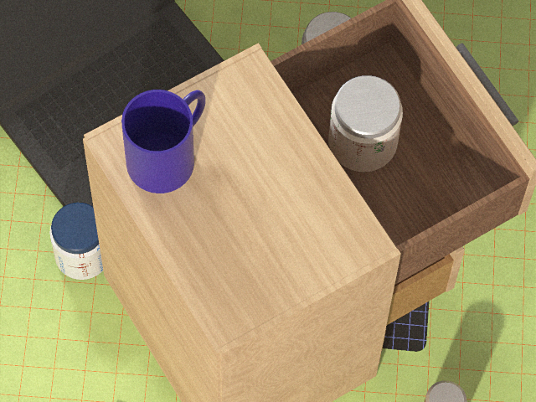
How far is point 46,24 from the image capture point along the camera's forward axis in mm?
2885

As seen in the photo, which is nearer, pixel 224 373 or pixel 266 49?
pixel 224 373

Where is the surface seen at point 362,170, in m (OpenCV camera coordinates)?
(0.118, -0.038, 2.547)

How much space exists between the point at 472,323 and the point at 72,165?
60.4 cm

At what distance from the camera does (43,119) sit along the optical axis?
2898 mm

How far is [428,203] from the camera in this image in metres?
2.542

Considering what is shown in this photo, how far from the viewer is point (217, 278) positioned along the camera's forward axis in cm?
234.5

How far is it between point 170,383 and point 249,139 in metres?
0.477

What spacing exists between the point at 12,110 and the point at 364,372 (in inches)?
25.09

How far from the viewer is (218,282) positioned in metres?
2.343

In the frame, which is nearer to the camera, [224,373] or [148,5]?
[224,373]

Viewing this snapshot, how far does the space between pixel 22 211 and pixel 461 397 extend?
0.683 meters

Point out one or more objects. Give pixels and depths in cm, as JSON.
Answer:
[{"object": "mug", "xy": [161, 131], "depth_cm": 241.2}, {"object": "laptop", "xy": [86, 74], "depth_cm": 292.7}]

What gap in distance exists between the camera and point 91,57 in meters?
2.940

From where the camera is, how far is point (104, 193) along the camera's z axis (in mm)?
2471

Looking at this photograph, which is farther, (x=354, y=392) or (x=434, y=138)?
(x=354, y=392)

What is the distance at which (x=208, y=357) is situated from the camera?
2375mm

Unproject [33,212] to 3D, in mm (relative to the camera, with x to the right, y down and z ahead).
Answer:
(-329, 16, 2855)
